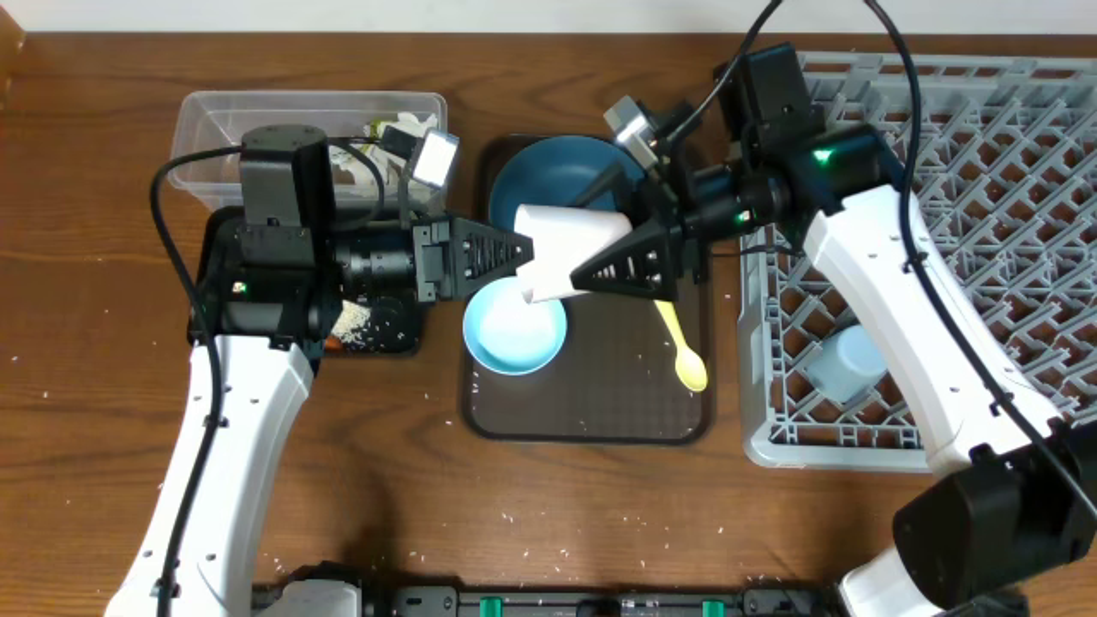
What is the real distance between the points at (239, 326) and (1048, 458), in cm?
49.5
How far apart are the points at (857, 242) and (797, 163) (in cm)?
6.7
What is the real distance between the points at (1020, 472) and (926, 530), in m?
0.079
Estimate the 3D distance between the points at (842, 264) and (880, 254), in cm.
2.6
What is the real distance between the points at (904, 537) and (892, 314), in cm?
14.4
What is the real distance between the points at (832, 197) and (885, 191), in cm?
3.4
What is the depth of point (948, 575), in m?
0.452
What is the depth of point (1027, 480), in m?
0.474
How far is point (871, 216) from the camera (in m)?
0.491
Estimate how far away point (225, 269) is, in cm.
52.4
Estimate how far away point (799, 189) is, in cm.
50.8
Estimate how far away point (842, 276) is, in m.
0.507
